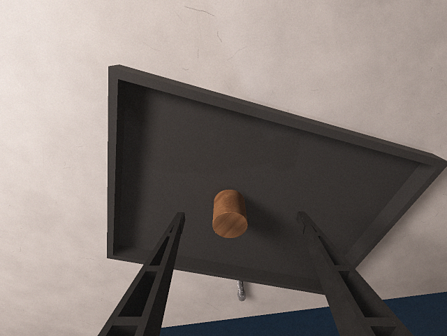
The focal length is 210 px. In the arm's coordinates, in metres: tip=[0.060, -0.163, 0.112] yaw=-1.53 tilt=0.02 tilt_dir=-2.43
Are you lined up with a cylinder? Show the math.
Cylinder: at (229, 214)
Where the gripper would land: (236, 175)
Gap right in the picture ≈ -0.008 m
Gap up in the picture ≈ -0.019 m
Picture right, in the arm's axes = (cos(yaw), sin(yaw)) = (cos(-1.53), sin(-1.53)) = (0.041, -0.999)
Picture up, in the arm's axes = (-sin(yaw), cos(yaw)) = (0.999, 0.041)
Move = gap right × picture right + gap up × picture up = -0.008 × (0.041, -0.999) + (-0.019) × (0.999, 0.041) = (-0.019, 0.007) m
Goal = tip + move = (0.060, -0.163) + (-0.019, 0.007) = (0.041, -0.156) m
Distance to move = √((-0.019)² + 0.007²) = 0.02025 m
Lined up (within 0.02 m)? 0.02025 ≥ 0.02, so no
